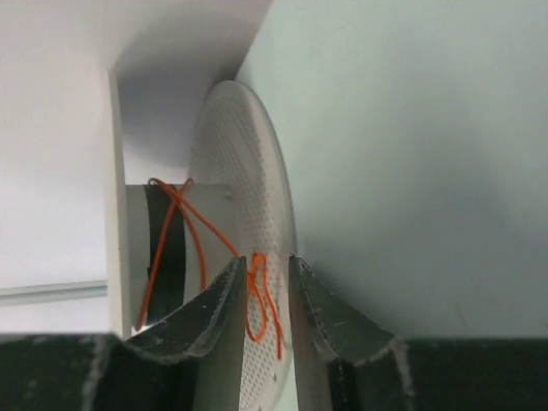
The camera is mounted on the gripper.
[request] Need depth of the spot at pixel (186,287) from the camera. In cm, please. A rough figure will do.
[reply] 20 cm
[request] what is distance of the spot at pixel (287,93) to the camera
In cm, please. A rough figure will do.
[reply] 17 cm
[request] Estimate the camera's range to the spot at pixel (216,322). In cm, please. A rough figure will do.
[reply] 9 cm
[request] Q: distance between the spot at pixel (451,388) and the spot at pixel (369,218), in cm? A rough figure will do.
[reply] 9 cm
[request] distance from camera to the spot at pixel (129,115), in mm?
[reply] 268 mm
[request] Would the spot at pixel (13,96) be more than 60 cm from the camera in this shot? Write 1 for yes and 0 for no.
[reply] 0
